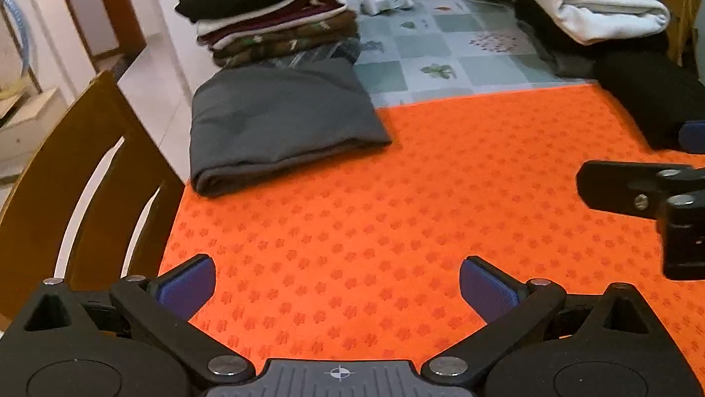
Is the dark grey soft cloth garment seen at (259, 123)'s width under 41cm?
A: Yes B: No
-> A
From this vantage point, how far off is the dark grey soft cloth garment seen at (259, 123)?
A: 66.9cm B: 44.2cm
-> B
